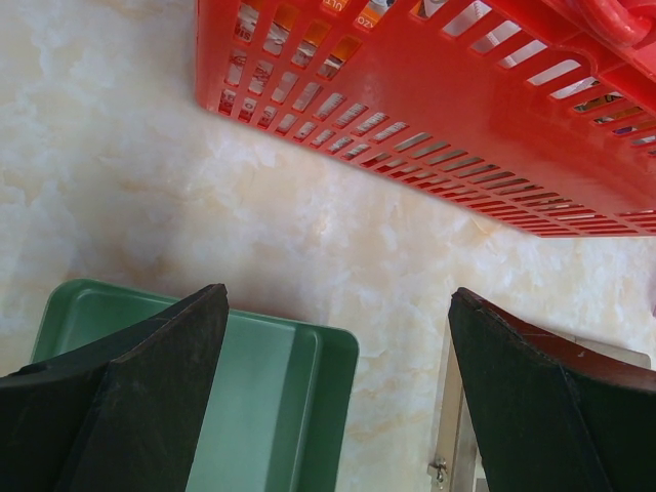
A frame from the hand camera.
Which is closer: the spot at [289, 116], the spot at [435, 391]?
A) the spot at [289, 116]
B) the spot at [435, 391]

A) the spot at [289, 116]

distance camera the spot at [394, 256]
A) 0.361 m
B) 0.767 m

A) 0.361 m

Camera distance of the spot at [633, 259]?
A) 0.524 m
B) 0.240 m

A) 0.524 m

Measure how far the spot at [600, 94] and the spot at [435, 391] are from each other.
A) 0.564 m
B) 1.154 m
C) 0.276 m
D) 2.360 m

C) 0.276 m

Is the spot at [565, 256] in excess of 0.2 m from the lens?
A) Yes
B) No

A) Yes

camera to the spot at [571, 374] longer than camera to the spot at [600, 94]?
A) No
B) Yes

A) No

